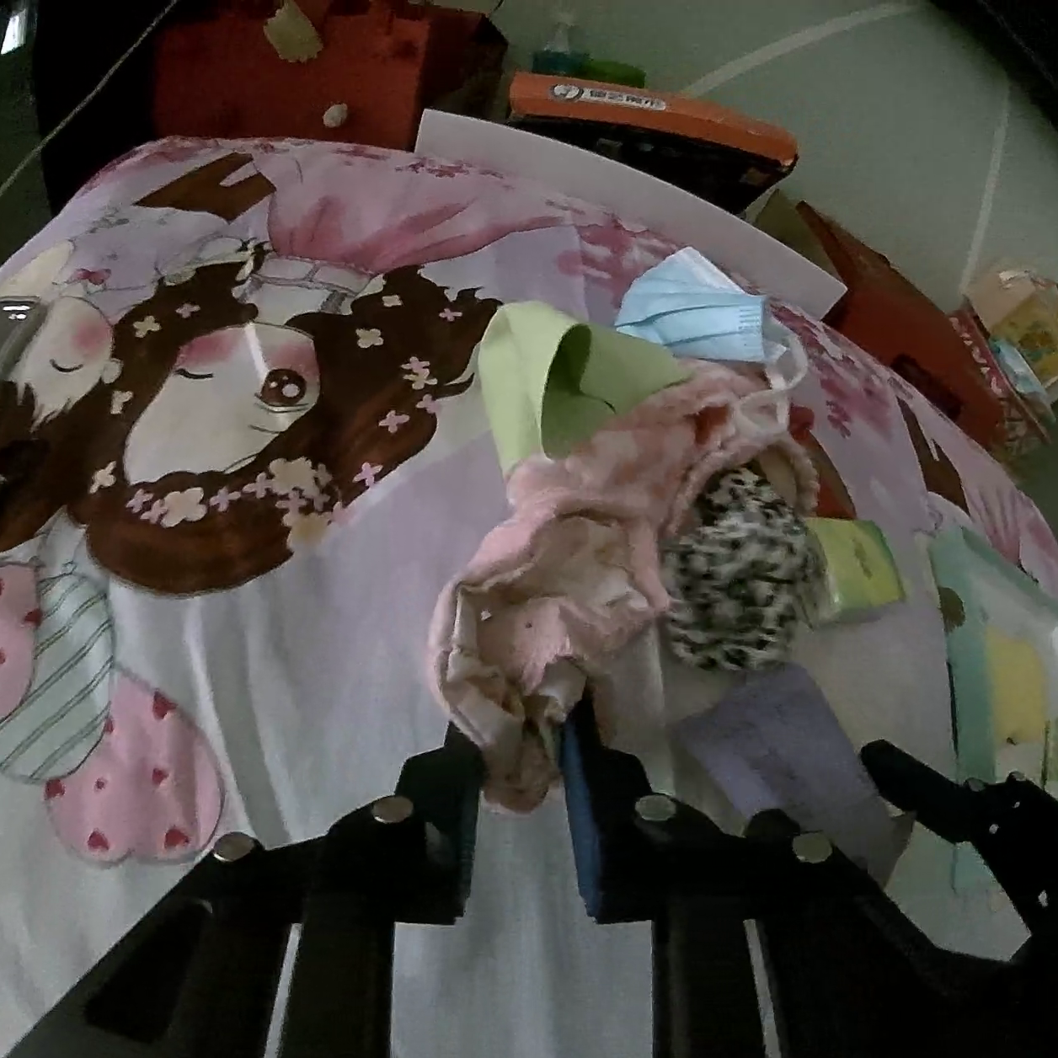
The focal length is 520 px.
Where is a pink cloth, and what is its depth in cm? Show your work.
Pixel: (561, 583)
Edge pixels: (508, 481), (655, 617)
Apparent size = √((655 − 508)² + (617 − 481)²) = 200 px
True size ≈ 5.1 cm
Depth = focal length × true size ÷ apparent size = 520 × 5.1 ÷ 200 = 13.3 cm
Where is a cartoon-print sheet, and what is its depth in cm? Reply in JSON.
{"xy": [238, 416], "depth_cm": 16.7}
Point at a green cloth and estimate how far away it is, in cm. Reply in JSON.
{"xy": [538, 401], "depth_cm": 13.1}
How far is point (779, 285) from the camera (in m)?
0.367
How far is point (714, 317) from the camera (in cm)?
18.6
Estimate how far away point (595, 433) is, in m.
0.151
